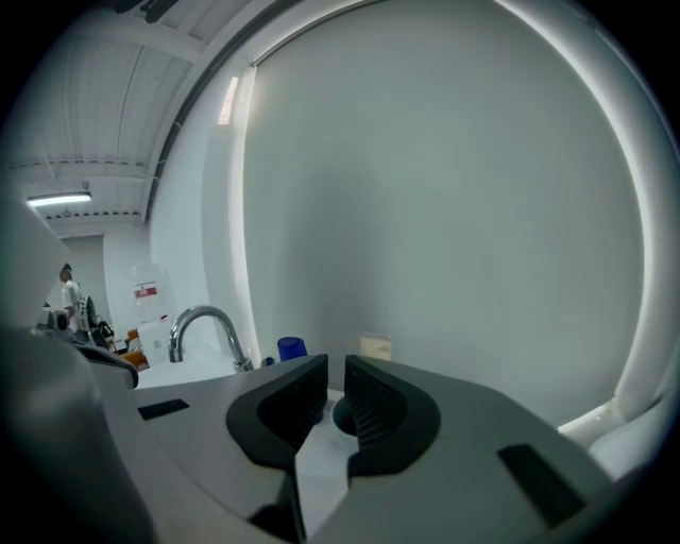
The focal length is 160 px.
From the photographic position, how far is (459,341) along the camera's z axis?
0.290m

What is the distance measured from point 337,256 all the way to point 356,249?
5.3 cm

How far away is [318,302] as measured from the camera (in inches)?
17.18

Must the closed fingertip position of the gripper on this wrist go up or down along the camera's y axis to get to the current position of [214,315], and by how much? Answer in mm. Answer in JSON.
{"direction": "down", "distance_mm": 30}

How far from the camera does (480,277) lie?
26.2 centimetres

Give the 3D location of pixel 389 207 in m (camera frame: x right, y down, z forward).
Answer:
(0.109, -0.144, 0.329)

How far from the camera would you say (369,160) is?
0.333 metres

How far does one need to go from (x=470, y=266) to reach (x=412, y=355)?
9.34 inches

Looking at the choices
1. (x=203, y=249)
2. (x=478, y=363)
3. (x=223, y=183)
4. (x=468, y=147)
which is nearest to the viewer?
(x=468, y=147)

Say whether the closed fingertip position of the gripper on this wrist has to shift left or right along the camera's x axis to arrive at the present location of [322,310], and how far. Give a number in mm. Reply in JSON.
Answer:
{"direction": "left", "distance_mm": 41}

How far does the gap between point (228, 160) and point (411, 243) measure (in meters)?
0.749

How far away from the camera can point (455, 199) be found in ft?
0.878

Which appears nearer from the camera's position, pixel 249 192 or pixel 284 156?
pixel 284 156

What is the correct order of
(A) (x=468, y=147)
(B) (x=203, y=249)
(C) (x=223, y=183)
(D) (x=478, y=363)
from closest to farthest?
1. (A) (x=468, y=147)
2. (D) (x=478, y=363)
3. (B) (x=203, y=249)
4. (C) (x=223, y=183)

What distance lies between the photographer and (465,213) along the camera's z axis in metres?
0.262

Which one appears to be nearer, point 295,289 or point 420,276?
point 420,276

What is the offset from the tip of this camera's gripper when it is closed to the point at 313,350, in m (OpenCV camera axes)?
(-0.072, 0.183, 0.355)

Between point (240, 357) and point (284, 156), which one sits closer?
point (240, 357)

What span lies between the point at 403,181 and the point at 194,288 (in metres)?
0.773

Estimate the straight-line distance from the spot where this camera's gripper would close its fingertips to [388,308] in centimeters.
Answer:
27.6

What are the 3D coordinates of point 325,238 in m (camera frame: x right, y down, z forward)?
(-0.036, -0.089, 0.406)

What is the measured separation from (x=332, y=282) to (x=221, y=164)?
0.637 m

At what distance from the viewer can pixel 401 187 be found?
0.312 metres

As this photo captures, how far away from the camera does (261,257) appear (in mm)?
520

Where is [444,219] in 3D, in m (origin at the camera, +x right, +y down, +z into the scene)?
(0.213, -0.109, 0.283)

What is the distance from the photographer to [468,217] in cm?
26.1

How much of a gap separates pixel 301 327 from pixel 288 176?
1.539 ft
